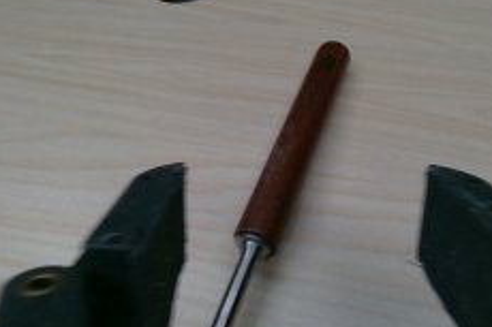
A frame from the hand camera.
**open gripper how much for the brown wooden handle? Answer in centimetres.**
roughly 1.4 centimeters

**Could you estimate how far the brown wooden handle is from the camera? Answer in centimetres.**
roughly 16.7 centimeters

